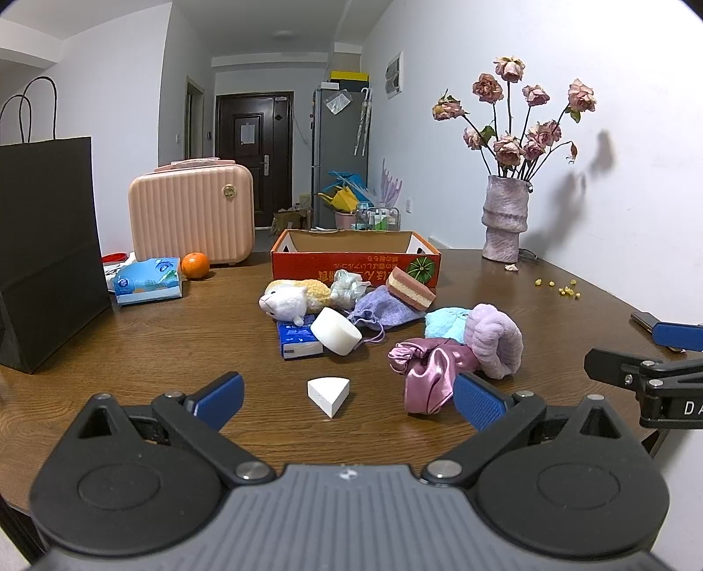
Prompt: Depth of pixel (x=172, y=77) minus depth of pixel (x=185, y=327)? Roughly is fine.
Response: The depth gap between pixel (x=185, y=327) and the farther pixel (x=172, y=77) is 1.83 m.

Prompt: Which is nearer to the camera, would you say: pixel (x=279, y=384) or pixel (x=101, y=414)?
Response: In the depth comparison of pixel (x=279, y=384) and pixel (x=101, y=414), the closer one is pixel (x=101, y=414).

Prompt: I wonder if pixel (x=529, y=333) is further away from the camera than pixel (x=434, y=89). True or false?
Response: False.

Prompt: How far off is pixel (x=571, y=56) from whoever took this picture? Roughly is fine.
Response: The distance between the camera and pixel (x=571, y=56) comes out to 0.62 m.

Prompt: Distance of pixel (x=279, y=384) relative to pixel (x=185, y=327)? Roughly is fine.
Response: distance from pixel (x=185, y=327) to pixel (x=279, y=384) is roughly 0.21 m

